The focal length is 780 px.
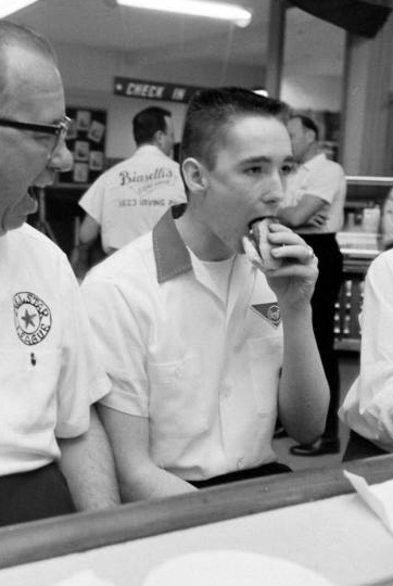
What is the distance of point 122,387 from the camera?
1.62 m

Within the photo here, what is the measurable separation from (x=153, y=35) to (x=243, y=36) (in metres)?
1.23

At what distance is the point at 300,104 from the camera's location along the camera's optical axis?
770 centimetres

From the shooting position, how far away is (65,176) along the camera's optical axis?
31.1ft

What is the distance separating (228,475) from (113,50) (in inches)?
419

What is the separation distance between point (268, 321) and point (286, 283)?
8.0 inches

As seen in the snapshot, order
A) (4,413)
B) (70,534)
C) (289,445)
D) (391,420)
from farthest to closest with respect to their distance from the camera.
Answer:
(289,445) > (391,420) > (4,413) > (70,534)

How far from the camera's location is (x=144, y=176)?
411cm

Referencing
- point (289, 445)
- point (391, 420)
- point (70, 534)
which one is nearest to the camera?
point (70, 534)

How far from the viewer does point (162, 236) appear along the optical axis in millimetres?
1740

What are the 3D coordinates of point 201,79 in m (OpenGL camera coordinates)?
(0.08, 3.34, -12.07)

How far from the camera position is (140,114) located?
168 inches

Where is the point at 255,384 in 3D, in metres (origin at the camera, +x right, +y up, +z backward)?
(0.13, -0.21, -1.77)

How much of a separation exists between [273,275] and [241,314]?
226 mm

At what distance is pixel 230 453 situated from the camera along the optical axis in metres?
1.72

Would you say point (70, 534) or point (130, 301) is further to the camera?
point (130, 301)

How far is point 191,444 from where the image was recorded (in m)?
1.69

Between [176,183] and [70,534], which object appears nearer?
[70,534]

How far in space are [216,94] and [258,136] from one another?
0.16 m

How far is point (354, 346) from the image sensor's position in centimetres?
548

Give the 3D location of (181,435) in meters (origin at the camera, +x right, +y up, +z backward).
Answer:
(-0.03, -0.31, -1.67)

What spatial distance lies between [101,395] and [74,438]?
0.10 meters

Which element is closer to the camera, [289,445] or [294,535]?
[294,535]
